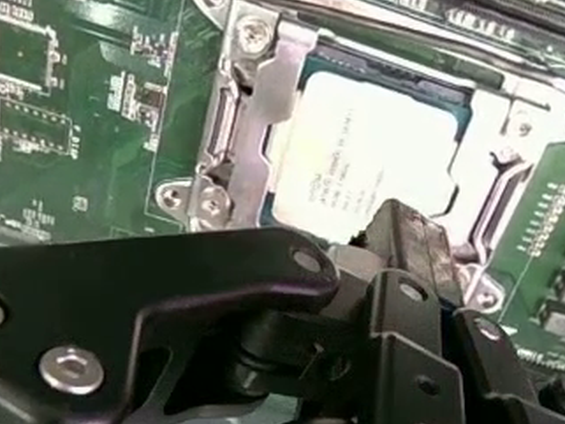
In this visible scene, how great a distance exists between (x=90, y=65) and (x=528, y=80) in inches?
4.34

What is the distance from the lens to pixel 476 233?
18.3 cm

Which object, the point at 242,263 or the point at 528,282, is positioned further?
the point at 528,282

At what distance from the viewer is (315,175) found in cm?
18.1

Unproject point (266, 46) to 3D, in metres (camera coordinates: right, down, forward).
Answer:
(-0.003, -0.039, 0.173)

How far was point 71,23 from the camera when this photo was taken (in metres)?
0.185

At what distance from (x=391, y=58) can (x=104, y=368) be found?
116 millimetres

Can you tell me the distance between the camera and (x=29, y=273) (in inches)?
3.41

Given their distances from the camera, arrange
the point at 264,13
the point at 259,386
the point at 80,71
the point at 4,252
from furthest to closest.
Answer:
1. the point at 80,71
2. the point at 264,13
3. the point at 259,386
4. the point at 4,252

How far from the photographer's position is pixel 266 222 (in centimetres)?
19.0

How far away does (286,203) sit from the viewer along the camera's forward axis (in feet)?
0.610

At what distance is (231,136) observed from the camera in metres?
0.183

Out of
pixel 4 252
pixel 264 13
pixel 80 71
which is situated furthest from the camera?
pixel 80 71

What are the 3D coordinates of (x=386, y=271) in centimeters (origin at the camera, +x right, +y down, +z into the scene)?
(1.9, 1.1, 12.3)

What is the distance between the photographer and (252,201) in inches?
7.41

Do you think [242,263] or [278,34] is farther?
[278,34]

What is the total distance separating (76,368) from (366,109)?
0.113m

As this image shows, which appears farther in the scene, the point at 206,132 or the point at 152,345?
the point at 206,132

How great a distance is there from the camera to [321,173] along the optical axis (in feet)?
0.593

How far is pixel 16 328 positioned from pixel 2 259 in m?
0.013

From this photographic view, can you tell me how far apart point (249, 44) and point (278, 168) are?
0.031m

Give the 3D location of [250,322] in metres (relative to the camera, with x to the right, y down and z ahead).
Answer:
(-0.005, 0.017, 0.108)

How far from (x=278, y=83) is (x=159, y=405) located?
97mm
